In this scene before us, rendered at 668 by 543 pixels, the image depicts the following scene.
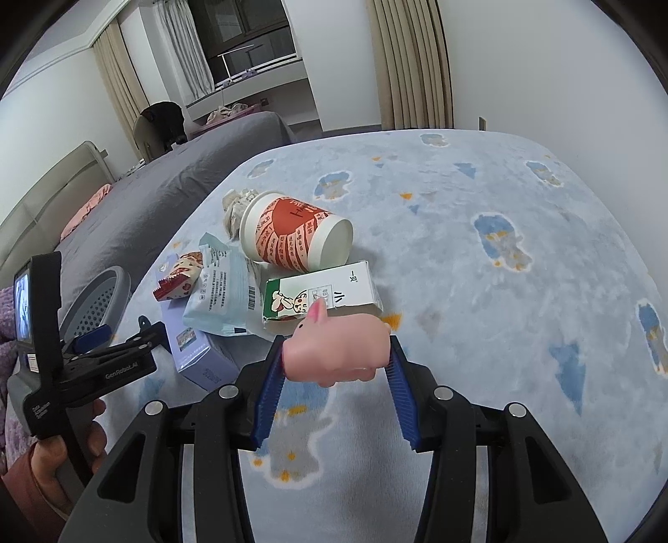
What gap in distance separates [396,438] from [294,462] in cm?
6.4

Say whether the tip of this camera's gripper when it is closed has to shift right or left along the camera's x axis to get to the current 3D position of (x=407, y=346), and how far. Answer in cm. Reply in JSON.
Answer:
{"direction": "right", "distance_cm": 4.8}

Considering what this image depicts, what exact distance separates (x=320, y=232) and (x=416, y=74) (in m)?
1.83

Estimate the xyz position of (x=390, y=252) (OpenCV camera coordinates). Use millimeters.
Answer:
(51, -30, 231)

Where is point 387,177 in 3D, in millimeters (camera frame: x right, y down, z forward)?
(71, -148, 328)

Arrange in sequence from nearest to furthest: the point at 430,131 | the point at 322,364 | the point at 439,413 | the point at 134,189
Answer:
1. the point at 439,413
2. the point at 322,364
3. the point at 430,131
4. the point at 134,189

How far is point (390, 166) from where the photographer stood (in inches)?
13.81

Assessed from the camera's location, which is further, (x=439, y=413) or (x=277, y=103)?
(x=277, y=103)

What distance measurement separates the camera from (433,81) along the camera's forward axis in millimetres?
1242

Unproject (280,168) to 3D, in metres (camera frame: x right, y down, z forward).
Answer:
(-0.102, -0.219, 0.439)

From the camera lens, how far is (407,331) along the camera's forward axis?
176 millimetres

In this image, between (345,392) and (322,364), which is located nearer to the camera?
(322,364)

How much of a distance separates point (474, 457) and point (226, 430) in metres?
0.07

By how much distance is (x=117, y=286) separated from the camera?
281mm

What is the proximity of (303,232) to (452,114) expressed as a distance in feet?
6.22

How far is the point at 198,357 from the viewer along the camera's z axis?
0.15m

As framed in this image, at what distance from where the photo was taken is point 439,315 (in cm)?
17.8

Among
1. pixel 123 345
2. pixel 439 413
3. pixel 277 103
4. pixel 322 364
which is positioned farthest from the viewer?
pixel 277 103

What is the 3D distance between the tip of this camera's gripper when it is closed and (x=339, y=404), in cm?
4.6

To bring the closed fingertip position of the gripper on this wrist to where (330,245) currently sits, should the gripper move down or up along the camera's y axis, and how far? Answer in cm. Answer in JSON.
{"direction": "up", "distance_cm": 6.7}

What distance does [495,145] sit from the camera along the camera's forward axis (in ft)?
1.18

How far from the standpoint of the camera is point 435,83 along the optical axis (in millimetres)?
1250

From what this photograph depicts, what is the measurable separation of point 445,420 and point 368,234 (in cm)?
21.3

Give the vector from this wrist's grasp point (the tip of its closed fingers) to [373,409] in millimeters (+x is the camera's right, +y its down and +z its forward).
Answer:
(22, 41, 16)

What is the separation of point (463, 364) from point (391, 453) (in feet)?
0.24

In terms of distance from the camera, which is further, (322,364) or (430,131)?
(430,131)

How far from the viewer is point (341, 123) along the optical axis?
1.80 metres
